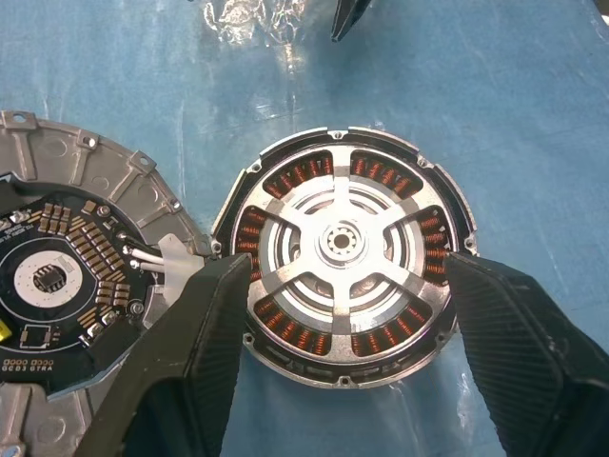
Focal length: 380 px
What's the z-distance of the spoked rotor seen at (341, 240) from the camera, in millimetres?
about 132 millimetres

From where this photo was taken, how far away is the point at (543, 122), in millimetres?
about 176 millimetres

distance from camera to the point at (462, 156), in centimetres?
about 17.3 centimetres

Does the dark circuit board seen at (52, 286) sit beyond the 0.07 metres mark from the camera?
yes

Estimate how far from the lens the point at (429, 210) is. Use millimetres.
about 136 millimetres

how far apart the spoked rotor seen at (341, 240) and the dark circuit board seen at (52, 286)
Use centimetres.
about 8.9 centimetres

